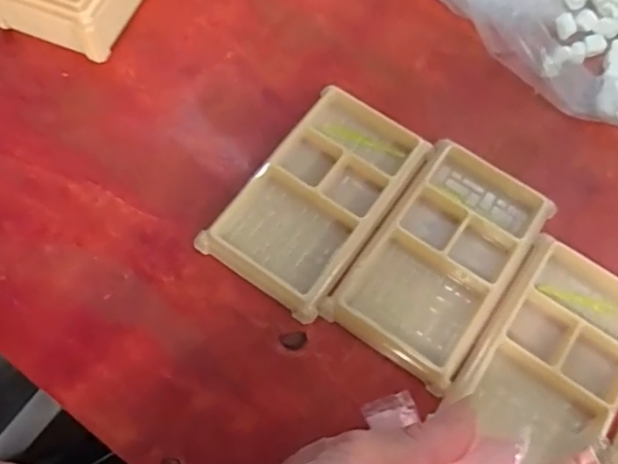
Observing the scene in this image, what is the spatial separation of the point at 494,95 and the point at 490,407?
8.12 inches

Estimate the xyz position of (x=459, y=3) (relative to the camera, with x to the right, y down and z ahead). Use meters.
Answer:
(0.103, -0.156, 0.403)

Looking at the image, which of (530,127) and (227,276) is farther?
(530,127)

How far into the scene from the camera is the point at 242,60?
1.303ft

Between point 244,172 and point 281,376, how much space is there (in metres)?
0.125

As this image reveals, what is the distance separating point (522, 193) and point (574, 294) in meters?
0.066

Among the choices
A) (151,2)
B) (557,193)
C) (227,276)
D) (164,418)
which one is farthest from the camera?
(151,2)

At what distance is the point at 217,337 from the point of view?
0.318 metres

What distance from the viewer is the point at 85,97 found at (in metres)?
0.381

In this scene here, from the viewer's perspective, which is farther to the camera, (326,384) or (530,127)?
(530,127)

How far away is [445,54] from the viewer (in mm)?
404

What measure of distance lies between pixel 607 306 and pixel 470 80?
6.65 inches

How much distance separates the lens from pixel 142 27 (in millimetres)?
403

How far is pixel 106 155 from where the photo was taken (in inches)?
14.34

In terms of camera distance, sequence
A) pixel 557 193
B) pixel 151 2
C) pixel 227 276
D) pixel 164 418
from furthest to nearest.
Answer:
pixel 151 2
pixel 557 193
pixel 227 276
pixel 164 418

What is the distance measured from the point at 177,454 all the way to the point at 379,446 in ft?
0.371

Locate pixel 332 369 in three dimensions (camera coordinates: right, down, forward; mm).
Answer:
(12, 74, 318)

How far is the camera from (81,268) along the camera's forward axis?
33.1 centimetres

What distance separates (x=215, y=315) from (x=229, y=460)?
75 mm

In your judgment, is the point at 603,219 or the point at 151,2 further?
the point at 151,2

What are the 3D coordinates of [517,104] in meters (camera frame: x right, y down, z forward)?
(0.139, -0.085, 0.394)

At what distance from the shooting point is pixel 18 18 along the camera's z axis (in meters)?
0.385

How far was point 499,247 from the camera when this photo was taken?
0.348 metres
